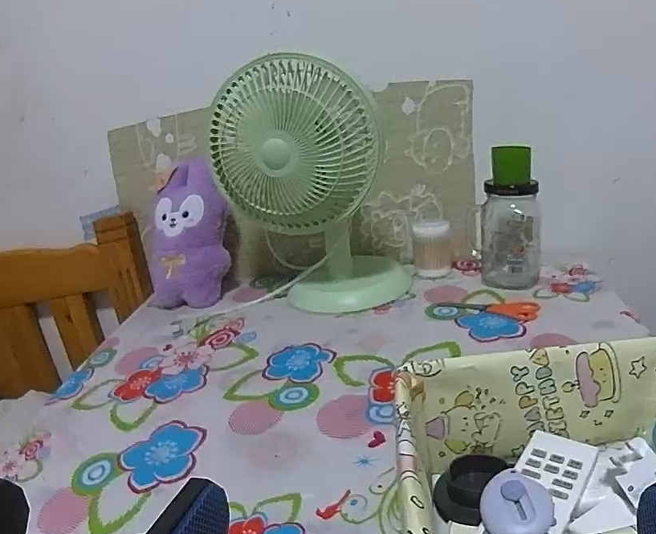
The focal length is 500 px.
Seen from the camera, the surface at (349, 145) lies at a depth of 52 cm.
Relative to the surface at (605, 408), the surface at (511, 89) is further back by 39 cm.
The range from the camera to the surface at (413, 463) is 21 cm.
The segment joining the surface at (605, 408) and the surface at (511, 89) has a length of 54 cm.
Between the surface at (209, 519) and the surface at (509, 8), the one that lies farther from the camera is the surface at (509, 8).
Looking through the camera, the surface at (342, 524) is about 30 cm away.
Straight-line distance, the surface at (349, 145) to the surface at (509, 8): 37 cm.
